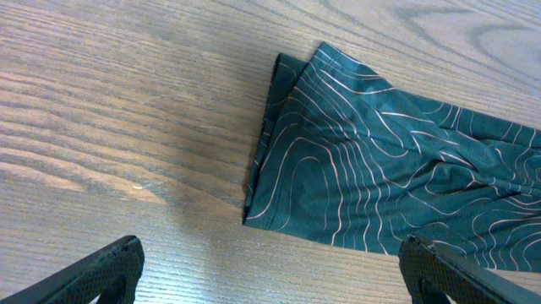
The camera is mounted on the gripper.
the fabric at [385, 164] lateral side relative to the gripper	right
remaining stroke from fingertips to the fabric (centimeters)	14.8
